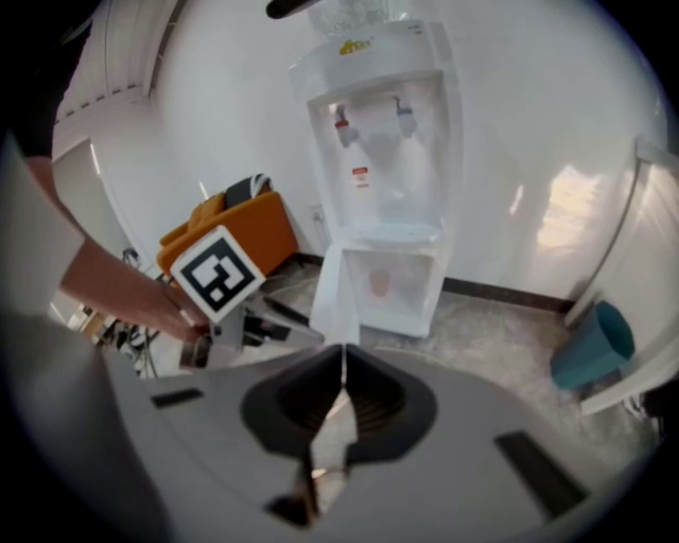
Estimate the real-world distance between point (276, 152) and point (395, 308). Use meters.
About 0.925 meters.
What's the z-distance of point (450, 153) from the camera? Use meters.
About 0.200 meters.
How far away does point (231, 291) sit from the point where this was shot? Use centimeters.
About 12.9 centimeters.
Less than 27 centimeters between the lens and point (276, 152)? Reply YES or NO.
NO.
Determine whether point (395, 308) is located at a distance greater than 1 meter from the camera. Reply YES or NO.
NO.
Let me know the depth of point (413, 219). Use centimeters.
About 32.6 centimeters.
